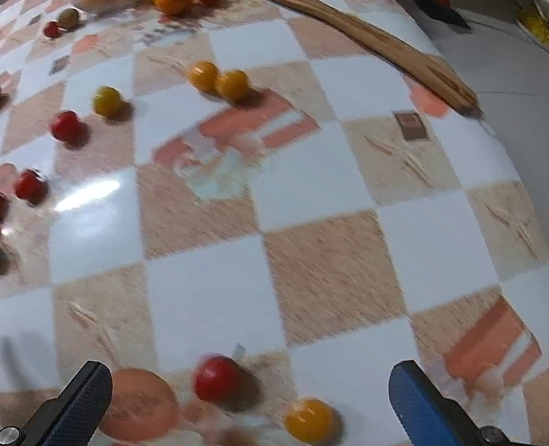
The red tomato at (x=218, y=377) and the checkered table at (x=310, y=253): which one is nearer to the camera?
[a] the checkered table [b] the red tomato

b

Give the depth of the yellow tomato at (x=309, y=419) relative to the camera.
[a] 12.7 cm [b] 28.0 cm [c] 5.8 cm [d] 2.6 cm

a

nearer the camera? pixel (x=526, y=200) or pixel (x=455, y=313)
[a] pixel (x=526, y=200) [b] pixel (x=455, y=313)

b

Estimate the true distance between pixel (x=212, y=350) and the yellow tomato at (x=309, y=419).
[a] 1.9 cm [b] 6.0 cm [c] 3.4 cm

b

Check whether the distance from the camera to pixel (x=165, y=242) exceeds 37 cm.
[a] Yes [b] No

b

